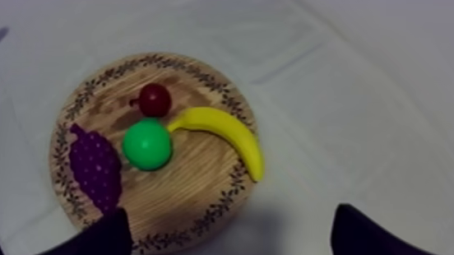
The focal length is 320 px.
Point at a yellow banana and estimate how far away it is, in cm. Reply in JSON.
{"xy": [203, 118], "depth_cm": 43.3}
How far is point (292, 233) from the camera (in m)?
0.43
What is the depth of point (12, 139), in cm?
40.9
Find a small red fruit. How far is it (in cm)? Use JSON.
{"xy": [153, 101], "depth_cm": 42.9}
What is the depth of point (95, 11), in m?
0.51
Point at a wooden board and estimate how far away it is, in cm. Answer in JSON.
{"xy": [182, 199], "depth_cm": 41.5}
